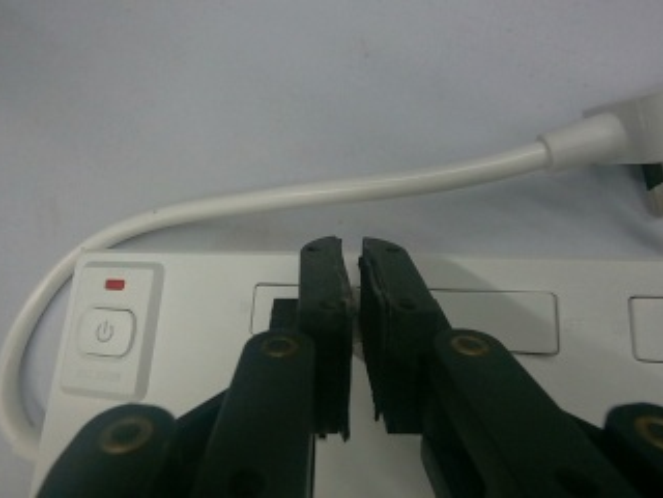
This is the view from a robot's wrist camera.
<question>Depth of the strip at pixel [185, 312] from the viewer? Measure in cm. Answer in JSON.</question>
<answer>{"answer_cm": 13}</answer>
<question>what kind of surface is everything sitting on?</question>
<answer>It's a plain, pale grey-white surface.</answer>
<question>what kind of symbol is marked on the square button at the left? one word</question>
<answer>Power</answer>
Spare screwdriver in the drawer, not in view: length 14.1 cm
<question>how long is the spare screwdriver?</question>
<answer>14.1 cm</answer>
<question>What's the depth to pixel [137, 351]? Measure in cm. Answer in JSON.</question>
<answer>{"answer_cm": 12}</answer>
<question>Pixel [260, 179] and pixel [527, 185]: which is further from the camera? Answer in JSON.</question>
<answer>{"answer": "pixel [260, 179]"}</answer>
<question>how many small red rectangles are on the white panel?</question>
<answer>Just one</answer>
